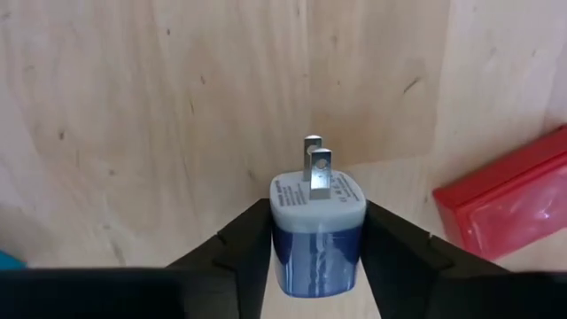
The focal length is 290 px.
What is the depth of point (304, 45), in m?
0.093
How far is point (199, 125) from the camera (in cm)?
9.8
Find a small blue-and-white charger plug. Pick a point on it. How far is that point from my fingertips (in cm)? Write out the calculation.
Where the fingertips would meet: pixel (312, 209), depth ≈ 10.9 cm
Small blue-and-white charger plug: pixel (316, 232), depth ≈ 8.6 cm
Ahead = object depth − fingertip depth = 8.6 − 10.9 = -2.3 cm
Right of the fingertips ≈ -0.1 cm
Down from the fingertips ≈ 0.3 cm
Distance = √(ahead² + right² + down²) = √((-2.3)² + (-0.1)² + 0.3²) = 2.3 cm
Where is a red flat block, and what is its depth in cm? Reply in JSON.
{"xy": [505, 199], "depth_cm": 10.7}
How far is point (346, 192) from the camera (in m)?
0.092
